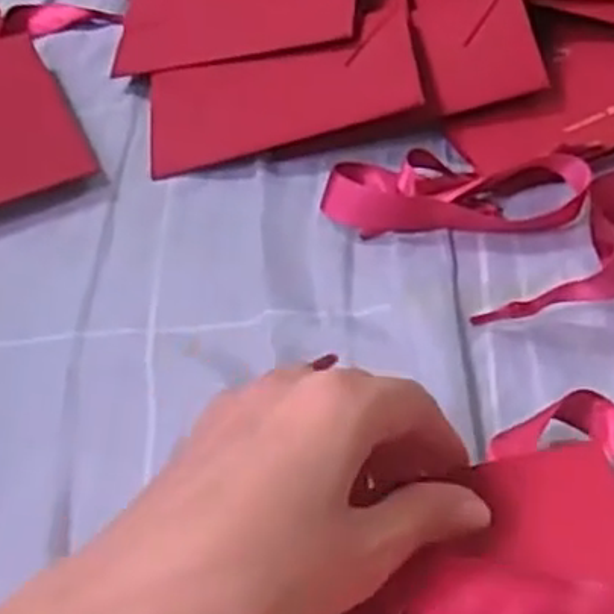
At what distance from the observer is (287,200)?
46.4 centimetres

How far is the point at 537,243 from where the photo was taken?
1.398ft

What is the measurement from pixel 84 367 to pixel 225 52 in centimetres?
19.4

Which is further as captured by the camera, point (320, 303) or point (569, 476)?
point (320, 303)

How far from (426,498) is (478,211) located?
0.188 metres

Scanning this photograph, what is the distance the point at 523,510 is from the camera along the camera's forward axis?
308mm

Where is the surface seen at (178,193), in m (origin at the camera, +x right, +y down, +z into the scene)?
(-0.062, -0.056, 0.482)

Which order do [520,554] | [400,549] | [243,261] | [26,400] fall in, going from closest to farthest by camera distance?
[400,549] < [520,554] < [26,400] < [243,261]

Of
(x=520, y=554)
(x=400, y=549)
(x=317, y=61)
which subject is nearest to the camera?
(x=400, y=549)

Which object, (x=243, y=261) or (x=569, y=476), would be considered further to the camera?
(x=243, y=261)

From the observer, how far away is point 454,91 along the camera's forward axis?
18.65 inches

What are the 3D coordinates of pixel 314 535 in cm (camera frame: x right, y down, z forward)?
(0.2, 5.6, 24.0)

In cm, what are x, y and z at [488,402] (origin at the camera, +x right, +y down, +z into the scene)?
(7.0, 3.7, 36.7)

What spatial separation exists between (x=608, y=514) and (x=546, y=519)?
0.021 meters

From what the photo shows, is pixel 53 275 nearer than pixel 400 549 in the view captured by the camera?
No

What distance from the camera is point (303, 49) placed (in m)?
0.495

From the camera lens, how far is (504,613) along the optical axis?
9.68 inches

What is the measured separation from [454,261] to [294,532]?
211 mm

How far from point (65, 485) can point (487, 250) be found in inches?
7.83

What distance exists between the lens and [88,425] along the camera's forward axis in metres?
0.387

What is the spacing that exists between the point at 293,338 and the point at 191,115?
0.515 ft

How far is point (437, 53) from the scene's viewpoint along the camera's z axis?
1.589 feet

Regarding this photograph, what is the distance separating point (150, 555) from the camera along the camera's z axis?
228 mm
